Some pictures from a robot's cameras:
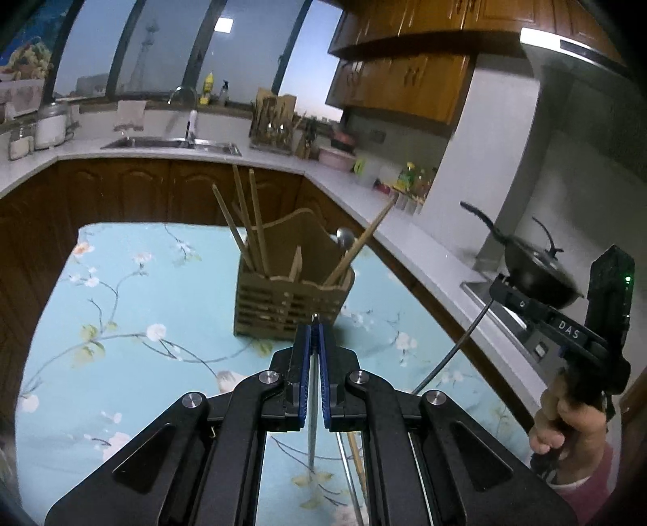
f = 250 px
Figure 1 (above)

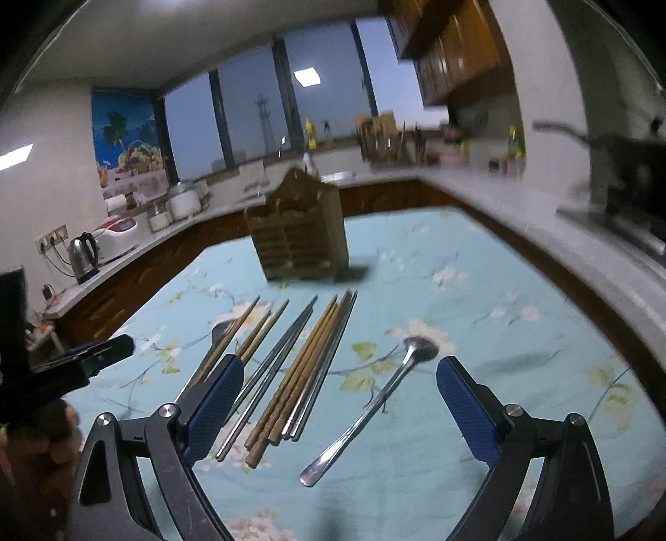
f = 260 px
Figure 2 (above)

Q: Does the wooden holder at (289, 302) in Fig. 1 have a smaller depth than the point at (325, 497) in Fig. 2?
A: No
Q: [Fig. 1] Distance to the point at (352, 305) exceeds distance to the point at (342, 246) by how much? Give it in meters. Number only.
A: 0.129
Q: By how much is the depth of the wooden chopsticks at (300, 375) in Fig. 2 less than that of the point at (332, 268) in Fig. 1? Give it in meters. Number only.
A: 0.134
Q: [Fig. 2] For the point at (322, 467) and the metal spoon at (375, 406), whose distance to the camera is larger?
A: metal spoon at (375, 406)
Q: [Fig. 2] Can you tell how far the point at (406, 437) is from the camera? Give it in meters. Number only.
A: 0.159
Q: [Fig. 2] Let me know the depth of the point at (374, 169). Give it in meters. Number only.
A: 1.657
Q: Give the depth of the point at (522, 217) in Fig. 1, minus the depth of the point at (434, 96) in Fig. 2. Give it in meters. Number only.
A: -0.510
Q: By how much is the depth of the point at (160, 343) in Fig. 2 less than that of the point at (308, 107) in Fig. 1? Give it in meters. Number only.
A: 1.389
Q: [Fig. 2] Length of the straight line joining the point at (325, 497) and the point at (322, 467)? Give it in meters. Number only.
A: 0.024
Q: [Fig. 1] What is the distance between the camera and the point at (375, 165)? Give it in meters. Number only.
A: 1.279
